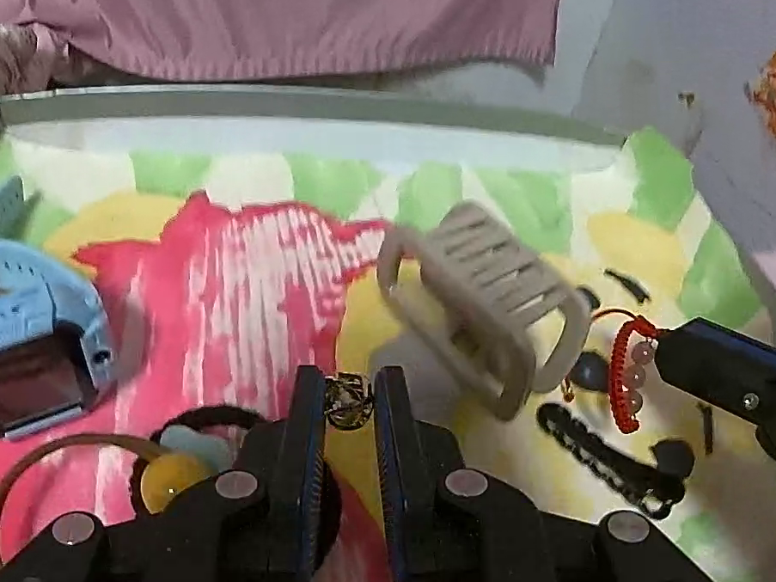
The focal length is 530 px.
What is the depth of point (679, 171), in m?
0.239
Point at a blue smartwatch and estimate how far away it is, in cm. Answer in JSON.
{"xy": [13, 339], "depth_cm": 10.6}
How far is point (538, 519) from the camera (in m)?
0.068
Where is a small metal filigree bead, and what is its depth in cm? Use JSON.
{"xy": [350, 401], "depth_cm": 12.7}
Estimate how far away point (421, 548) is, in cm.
6.9
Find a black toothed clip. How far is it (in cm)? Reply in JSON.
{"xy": [606, 463], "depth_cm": 14.4}
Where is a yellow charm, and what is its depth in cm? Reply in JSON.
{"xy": [176, 468], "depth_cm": 10.9}
